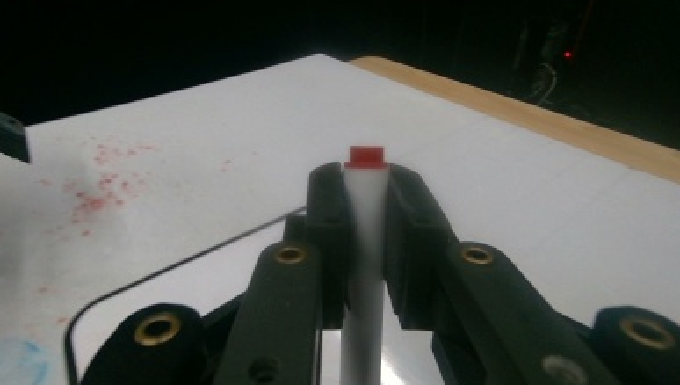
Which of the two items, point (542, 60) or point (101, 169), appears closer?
point (101, 169)

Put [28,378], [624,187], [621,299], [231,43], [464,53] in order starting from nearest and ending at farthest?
[28,378] → [621,299] → [624,187] → [231,43] → [464,53]

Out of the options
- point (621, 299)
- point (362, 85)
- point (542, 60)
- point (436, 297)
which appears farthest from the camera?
point (542, 60)

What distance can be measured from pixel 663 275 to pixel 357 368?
194mm

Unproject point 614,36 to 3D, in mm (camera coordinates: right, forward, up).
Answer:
(1054, 1479, 603)

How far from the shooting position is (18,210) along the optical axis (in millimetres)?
257

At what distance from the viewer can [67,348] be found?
0.557 feet

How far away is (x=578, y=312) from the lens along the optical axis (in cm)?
18.4

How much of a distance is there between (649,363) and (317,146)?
284 millimetres

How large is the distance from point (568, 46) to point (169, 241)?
1904 millimetres

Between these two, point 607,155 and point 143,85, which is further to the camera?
point 143,85

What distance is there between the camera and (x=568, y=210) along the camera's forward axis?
0.811 feet

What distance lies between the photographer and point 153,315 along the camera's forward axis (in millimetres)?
60

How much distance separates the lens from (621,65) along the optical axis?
4.873 ft

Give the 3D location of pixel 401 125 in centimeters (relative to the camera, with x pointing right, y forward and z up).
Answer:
(5.6, 35.2, 6.1)

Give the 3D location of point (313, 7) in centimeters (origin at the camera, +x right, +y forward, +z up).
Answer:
(-7.1, 101.3, 49.6)

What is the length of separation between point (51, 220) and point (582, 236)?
334 millimetres

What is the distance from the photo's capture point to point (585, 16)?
154.7cm

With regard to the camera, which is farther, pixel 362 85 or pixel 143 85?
pixel 143 85

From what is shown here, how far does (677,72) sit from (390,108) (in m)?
1.497

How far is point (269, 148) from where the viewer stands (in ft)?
1.049

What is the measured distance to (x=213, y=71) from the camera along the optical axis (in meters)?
0.860

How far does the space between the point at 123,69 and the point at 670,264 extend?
2.733 ft
